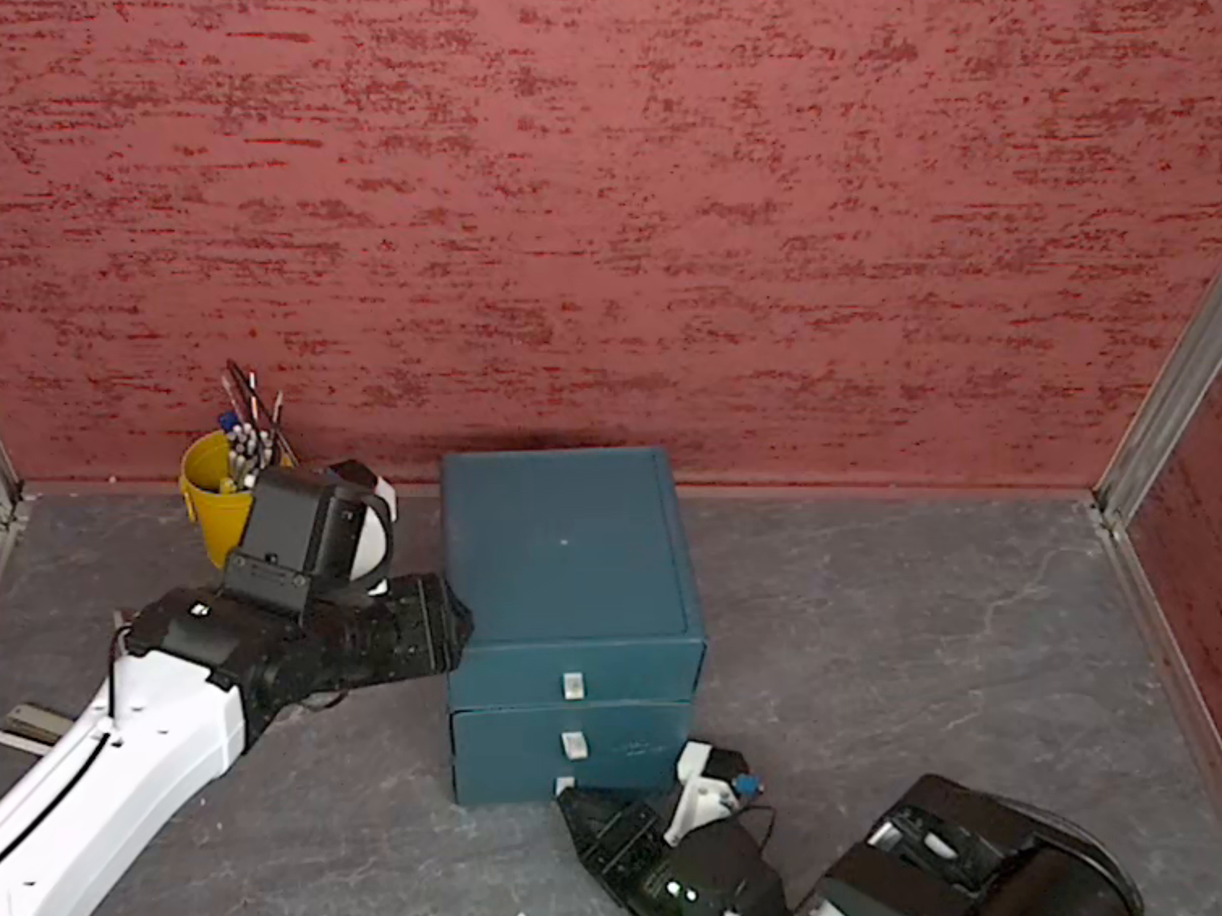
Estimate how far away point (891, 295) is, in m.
1.088
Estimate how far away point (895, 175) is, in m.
0.984
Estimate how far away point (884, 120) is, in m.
0.945
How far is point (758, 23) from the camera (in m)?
0.889
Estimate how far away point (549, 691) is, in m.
0.856
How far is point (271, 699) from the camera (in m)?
0.597
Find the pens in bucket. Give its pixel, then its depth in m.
(258, 441), 1.030 m
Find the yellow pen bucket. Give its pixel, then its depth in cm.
(203, 463), 113.0 cm
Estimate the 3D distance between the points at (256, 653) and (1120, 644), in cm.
89.7
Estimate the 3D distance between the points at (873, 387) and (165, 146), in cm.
69.7
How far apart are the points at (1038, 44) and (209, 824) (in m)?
0.908
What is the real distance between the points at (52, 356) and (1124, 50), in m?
0.968
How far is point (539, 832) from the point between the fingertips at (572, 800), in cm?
4.4
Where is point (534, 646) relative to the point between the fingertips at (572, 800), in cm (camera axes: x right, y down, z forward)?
-3.4, -13.2, -13.3
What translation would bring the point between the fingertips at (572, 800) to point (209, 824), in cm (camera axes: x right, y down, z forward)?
-30.5, 2.4, 2.2
